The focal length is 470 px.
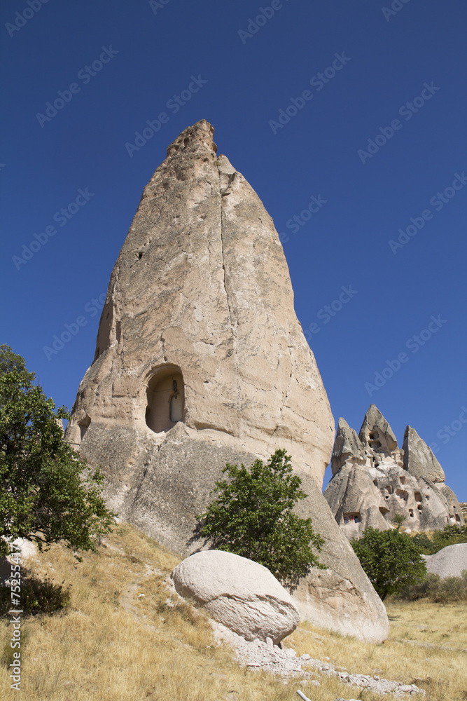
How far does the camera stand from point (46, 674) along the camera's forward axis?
5.52m

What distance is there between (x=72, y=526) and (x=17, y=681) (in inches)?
84.9

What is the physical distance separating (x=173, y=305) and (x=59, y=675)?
1186 cm

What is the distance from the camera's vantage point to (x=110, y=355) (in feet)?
53.7

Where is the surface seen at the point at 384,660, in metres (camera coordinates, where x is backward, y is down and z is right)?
(-9.02, 5.96, 2.91)

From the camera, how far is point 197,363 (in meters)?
15.1

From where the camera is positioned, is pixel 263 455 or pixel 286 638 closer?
pixel 286 638

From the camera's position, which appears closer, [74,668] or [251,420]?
[74,668]

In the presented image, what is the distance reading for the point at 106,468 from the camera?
1398cm

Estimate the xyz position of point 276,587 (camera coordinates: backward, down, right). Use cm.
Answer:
(-845, 427, 78)

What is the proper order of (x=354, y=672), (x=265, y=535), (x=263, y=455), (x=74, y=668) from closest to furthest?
(x=74, y=668) → (x=354, y=672) → (x=265, y=535) → (x=263, y=455)

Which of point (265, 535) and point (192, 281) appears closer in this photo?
point (265, 535)

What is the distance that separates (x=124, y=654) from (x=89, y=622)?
1094 mm

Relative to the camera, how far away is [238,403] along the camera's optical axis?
14.4 meters

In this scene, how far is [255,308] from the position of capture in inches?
633

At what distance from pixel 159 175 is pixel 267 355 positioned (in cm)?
1039

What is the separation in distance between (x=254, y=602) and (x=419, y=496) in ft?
133

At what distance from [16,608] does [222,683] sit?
3.25m

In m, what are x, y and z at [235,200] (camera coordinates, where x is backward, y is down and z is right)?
(-18.69, -5.96, 0.08)

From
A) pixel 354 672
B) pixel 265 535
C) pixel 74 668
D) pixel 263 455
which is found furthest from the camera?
pixel 263 455

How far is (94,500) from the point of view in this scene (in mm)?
7734

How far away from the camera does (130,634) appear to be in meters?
7.14

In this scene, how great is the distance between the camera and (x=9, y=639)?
19.4ft
